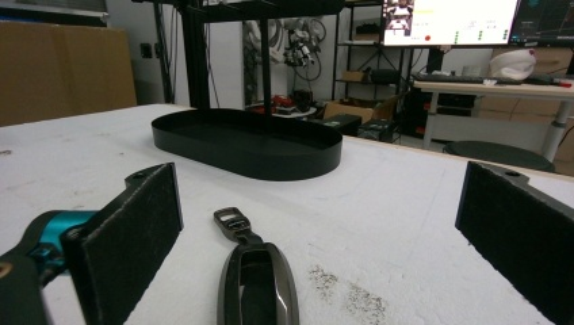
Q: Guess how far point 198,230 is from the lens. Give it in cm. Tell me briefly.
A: The distance between the lens and point 198,230 is 22.9cm.
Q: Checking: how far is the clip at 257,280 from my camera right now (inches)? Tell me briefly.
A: The distance between the lens and the clip at 257,280 is 6.6in.
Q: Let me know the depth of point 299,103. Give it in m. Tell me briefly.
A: From the viewpoint of this photo, point 299,103 is 3.101m away.
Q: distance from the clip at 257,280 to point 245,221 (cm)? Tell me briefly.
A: Taking depth into account, the clip at 257,280 and point 245,221 are 6.8cm apart.
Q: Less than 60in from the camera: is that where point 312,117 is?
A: No
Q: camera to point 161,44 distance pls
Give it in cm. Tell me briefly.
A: Along the camera's viewing axis, point 161,44 is 162.4cm out.
